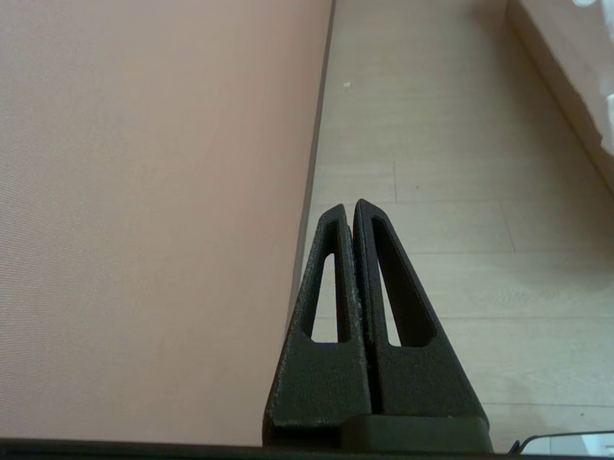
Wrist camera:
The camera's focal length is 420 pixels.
Of the two, the wall at pixel (96, 192) and the point at (364, 21), which one is farther back?
point at (364, 21)
which is deeper the point at (54, 336) or the point at (93, 78)
point at (93, 78)
How far does the camera sit from the point at (346, 179) (inches)? Leave out the unit.
53.6
Can you tell how far the point at (99, 181) is from the camera (inches)? Leave out the unit.
12.9
Out of the point at (62, 223) and the point at (520, 72), which is closer in?
point at (62, 223)
How far is the point at (346, 179) to the point at (364, 21) (inches)? Leave out the unit.
48.0
